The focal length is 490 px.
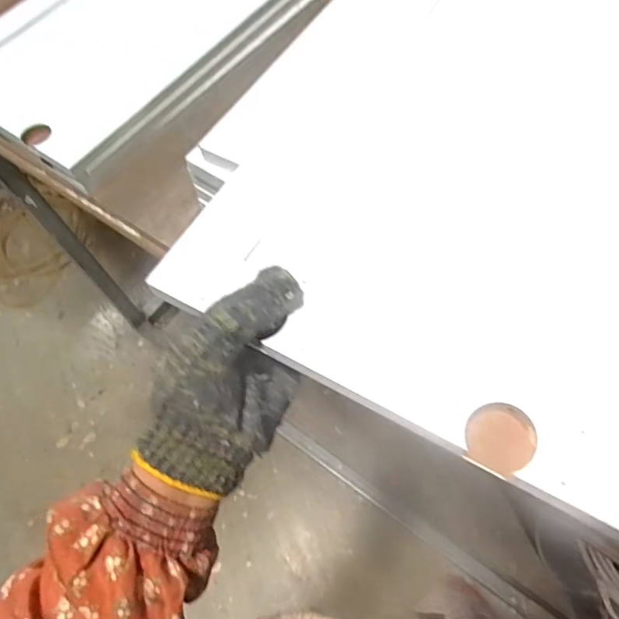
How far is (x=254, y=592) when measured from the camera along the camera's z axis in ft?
3.65

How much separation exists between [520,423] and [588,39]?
33.3 centimetres

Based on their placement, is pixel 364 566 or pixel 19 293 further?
pixel 19 293

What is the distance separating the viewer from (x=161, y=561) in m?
0.25

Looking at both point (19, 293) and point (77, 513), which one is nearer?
point (77, 513)

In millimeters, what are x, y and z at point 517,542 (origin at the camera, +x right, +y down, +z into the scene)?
(436, 489, 988)

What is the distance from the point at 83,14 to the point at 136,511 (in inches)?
26.83

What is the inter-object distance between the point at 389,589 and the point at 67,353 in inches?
44.58

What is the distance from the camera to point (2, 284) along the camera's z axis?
1567 mm

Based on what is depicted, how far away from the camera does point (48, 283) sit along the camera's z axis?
1700 millimetres

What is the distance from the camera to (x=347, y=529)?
3.887ft

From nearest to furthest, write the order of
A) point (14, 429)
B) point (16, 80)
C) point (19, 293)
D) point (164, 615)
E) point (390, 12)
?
point (164, 615), point (390, 12), point (16, 80), point (14, 429), point (19, 293)

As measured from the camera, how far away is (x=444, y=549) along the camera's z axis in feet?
3.58

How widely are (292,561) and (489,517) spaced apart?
47.3cm

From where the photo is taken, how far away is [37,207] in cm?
101.3

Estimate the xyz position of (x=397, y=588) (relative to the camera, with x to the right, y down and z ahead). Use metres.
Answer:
(0.205, 0.652, 1.098)

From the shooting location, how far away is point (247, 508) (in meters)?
1.20

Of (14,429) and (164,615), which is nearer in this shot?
(164,615)

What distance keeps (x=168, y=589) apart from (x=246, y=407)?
0.327ft

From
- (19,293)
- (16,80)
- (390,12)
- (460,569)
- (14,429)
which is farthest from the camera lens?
(19,293)

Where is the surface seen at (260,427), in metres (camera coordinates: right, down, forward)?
(-0.027, 0.066, 0.270)

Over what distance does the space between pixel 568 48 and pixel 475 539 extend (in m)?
0.97

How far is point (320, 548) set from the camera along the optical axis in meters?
1.17
